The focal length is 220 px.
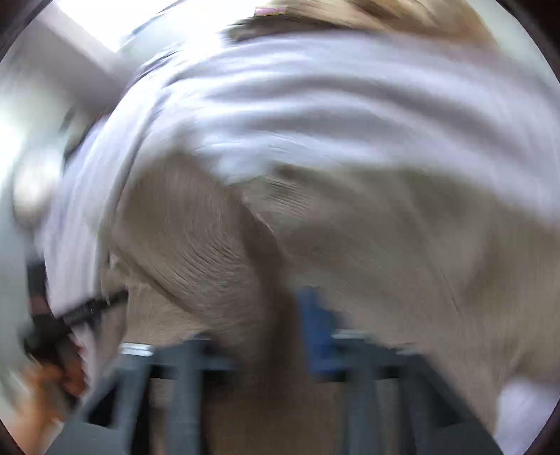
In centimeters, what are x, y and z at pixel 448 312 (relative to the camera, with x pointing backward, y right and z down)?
(-9.7, 10.6, 5.1)

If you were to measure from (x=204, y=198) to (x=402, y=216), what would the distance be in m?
0.176

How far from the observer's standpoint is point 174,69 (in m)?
0.512

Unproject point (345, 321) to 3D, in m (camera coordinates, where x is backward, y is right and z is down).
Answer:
(-0.123, 0.042, 0.058)

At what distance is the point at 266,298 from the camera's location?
0.485 ft

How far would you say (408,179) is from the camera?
0.144 metres

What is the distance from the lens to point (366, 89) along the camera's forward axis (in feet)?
0.628

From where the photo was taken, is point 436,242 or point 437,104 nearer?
point 436,242

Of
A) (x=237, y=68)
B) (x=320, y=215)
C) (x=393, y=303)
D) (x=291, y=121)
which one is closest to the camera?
(x=393, y=303)

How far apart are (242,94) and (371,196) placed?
0.237 metres

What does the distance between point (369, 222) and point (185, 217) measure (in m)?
0.170

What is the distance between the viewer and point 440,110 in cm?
15.8

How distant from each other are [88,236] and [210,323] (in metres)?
0.348

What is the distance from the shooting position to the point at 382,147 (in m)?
0.155

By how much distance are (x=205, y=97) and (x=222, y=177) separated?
23.0cm

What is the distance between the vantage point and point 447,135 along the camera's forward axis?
0.149m

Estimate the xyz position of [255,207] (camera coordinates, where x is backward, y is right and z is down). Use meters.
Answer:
(-0.174, -0.020, -0.016)

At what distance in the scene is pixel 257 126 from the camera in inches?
8.43

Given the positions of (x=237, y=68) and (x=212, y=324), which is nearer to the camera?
(x=212, y=324)

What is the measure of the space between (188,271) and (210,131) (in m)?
0.183

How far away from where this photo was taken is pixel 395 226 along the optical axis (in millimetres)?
133

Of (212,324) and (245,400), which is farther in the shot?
(212,324)

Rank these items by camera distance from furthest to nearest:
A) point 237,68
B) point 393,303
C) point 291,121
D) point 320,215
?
1. point 237,68
2. point 291,121
3. point 320,215
4. point 393,303
